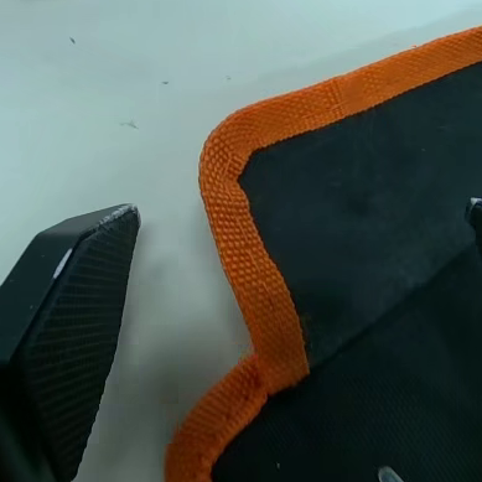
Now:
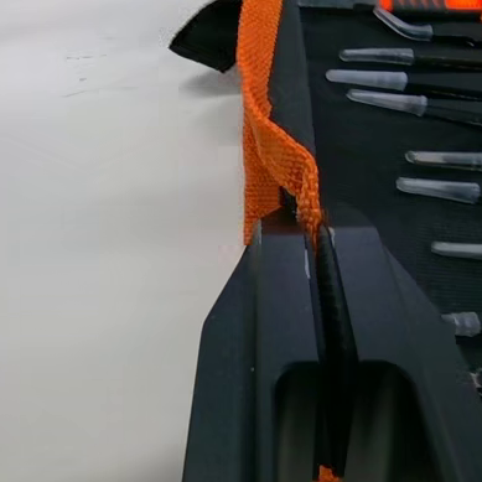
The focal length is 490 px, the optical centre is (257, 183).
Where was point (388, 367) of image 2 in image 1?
on the gripper
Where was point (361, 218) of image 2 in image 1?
on the gripper
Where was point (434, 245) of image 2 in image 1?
out of view
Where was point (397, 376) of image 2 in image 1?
on the gripper
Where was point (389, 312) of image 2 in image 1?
on the gripper
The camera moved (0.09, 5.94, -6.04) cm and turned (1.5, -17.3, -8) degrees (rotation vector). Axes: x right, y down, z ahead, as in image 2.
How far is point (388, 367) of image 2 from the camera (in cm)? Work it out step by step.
In image 1: it moves with the camera, so can't triangulate
Depth ≈ 5.9 cm
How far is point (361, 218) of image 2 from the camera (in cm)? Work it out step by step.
In image 1: it moves with the camera, so can't triangulate
Depth ≈ 8.3 cm
